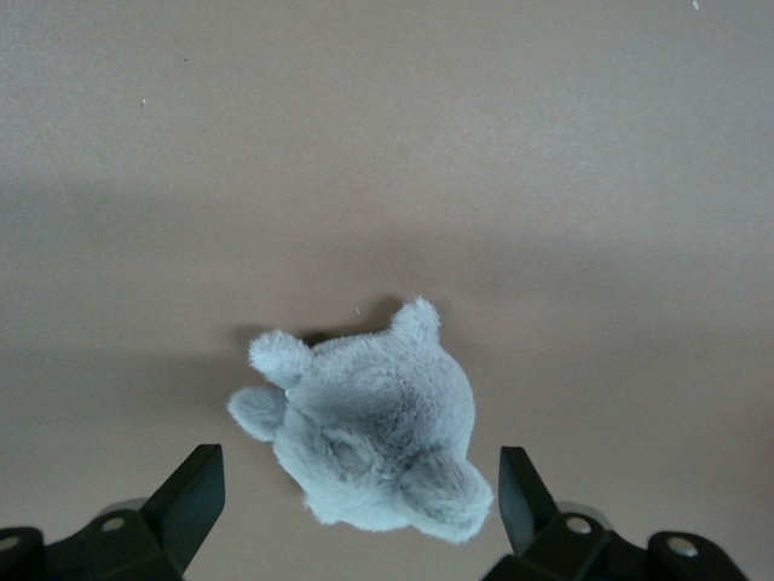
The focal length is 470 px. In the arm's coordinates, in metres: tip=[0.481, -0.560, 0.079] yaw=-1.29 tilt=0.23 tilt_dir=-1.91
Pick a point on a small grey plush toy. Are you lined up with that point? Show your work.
Small grey plush toy: pixel (369, 436)
Going straight down, the gripper lands at: (355, 446)
Gap right in the picture ≈ 0.005 m
Gap up in the picture ≈ 0.004 m
Picture right, in the arm's axes = (cos(yaw), sin(yaw)) = (cos(-1.29), sin(-1.29)) = (0.277, -0.961)
Picture up, in the arm's axes = (-sin(yaw), cos(yaw)) = (0.961, 0.277)
Move = gap right × picture right + gap up × picture up = 0.005 × (0.277, -0.961) + 0.004 × (0.961, 0.277) = (0.005, -0.004) m
New position = tip + move = (0.481, -0.560) + (0.005, -0.004) = (0.486, -0.564) m
Length of the move = √(0.005² + (-0.004)²) = 0.006 m
Lined up (within 0.02 m)? 0.006 < 0.02, so yes
